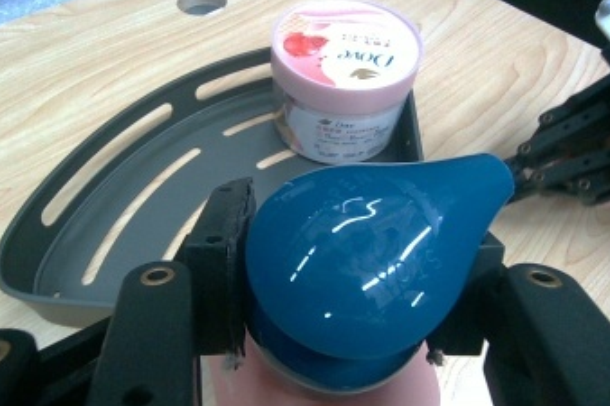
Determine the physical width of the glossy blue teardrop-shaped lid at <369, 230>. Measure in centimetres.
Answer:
Roughly 4.5 centimetres
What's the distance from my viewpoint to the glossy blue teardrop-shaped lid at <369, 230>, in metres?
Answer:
Roughly 0.074 metres
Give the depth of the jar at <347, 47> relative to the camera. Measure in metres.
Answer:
Roughly 0.241 metres
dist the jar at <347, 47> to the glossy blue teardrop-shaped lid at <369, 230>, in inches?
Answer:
Roughly 7.7 inches
